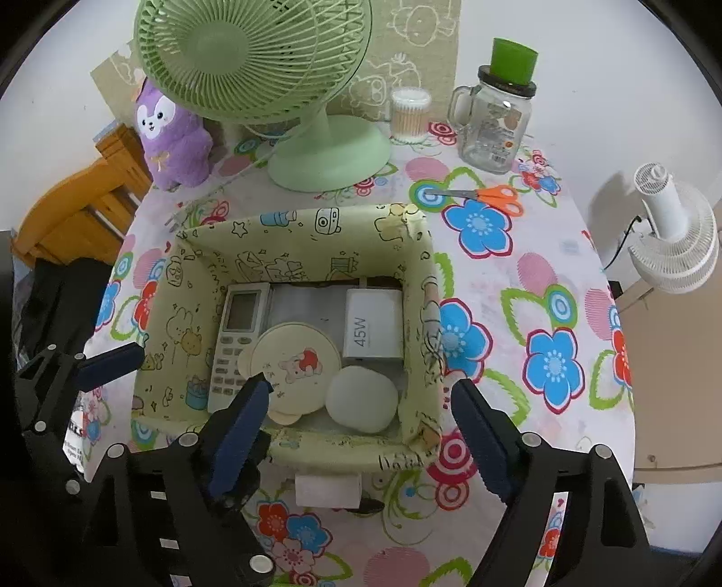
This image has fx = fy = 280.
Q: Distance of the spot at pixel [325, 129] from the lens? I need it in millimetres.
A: 297 mm
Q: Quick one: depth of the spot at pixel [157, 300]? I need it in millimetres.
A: 164 mm
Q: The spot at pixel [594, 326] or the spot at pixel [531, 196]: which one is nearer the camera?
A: The spot at pixel [594, 326]
